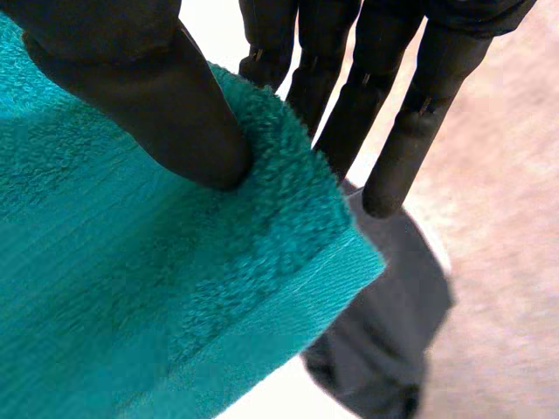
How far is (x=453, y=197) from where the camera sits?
2.059ft

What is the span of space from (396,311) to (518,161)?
401 millimetres

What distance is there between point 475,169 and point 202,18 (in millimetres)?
502

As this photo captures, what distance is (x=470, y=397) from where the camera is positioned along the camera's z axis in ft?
2.511

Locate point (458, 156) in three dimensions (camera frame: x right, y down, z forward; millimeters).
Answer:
(317, -87, 597)

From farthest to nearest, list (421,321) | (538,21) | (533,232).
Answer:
(533,232) > (538,21) > (421,321)

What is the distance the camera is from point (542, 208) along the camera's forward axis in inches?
21.92

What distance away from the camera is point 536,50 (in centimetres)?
48.9

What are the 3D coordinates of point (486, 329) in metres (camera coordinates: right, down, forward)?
(0.424, 0.248, 0.686)

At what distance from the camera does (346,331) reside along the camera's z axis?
0.996 ft

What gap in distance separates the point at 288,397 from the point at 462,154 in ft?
1.639

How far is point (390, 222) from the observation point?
41.0 centimetres

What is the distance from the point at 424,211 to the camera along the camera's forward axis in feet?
2.185

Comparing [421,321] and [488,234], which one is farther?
[488,234]

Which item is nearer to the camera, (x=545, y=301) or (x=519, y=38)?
(x=519, y=38)

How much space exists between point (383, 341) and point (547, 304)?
49.3 cm

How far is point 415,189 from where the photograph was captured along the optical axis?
0.660 m

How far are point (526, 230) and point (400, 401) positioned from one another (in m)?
0.445

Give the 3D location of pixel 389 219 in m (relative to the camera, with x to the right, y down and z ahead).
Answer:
(0.133, 0.015, 0.408)

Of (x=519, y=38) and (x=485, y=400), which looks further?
(x=485, y=400)

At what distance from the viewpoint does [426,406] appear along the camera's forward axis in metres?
0.846

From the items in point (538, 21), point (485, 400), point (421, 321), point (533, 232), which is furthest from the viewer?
point (485, 400)

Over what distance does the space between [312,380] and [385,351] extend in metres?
0.073
